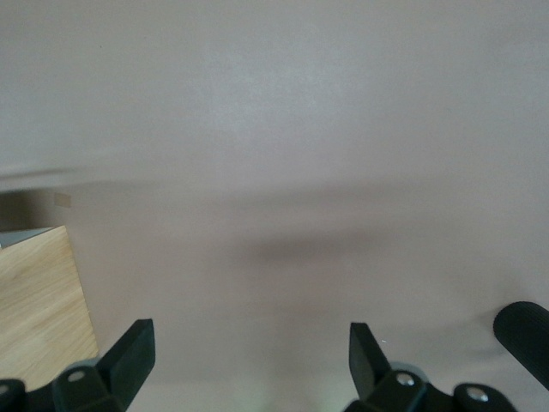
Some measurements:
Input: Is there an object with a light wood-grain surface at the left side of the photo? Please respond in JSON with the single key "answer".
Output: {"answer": "yes"}
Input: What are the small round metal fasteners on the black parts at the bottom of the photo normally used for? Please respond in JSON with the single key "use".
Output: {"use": "holding parts together"}
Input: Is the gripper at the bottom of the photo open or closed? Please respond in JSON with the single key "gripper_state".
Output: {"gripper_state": "open"}
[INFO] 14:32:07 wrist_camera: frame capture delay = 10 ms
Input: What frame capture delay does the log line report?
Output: 10 ms
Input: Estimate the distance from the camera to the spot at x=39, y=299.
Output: Approximately 51.0 centimeters.
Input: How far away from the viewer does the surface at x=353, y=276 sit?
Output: Approximately 58.3 centimeters.
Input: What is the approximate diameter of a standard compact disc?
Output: About 12 centimetres
